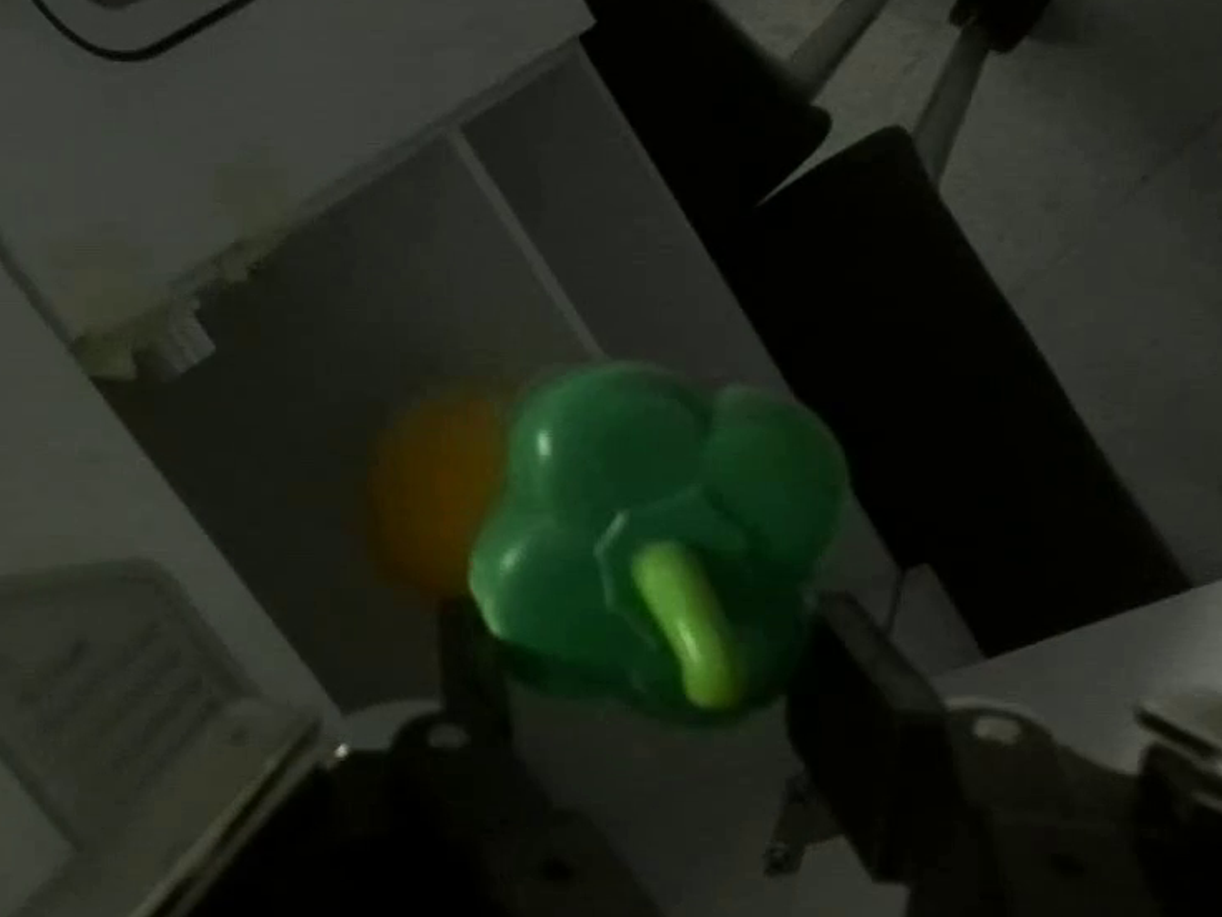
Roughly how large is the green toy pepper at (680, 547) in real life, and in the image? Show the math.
True size: about 4.0 cm
Edges: (500, 496), (808, 584)
Apparent size = sqrt((808 - 500)^2 + (584 - 496)^2) = 320 px
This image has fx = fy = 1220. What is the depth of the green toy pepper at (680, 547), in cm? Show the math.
Distance = focal length * true size / apparent size = 1220 * 4.0 / 320 = 15.2 cm
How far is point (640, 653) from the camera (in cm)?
15.0
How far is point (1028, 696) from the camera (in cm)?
34.1
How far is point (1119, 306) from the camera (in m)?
0.880
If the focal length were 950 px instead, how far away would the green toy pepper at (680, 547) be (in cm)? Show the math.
Distance = focal length * true size / apparent size = 950 * 4.0 / 320 = 11.9 cm
